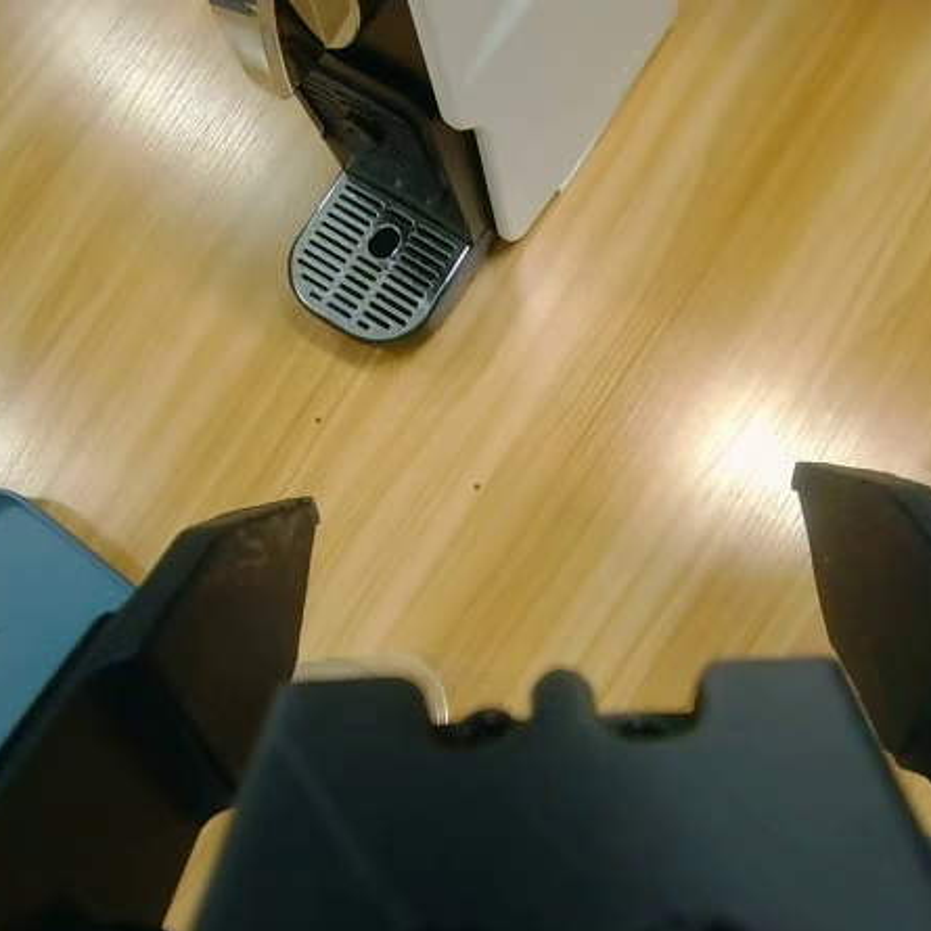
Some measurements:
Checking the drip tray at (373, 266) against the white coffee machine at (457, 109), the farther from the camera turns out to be the drip tray.
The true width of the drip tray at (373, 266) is 8.6 centimeters.
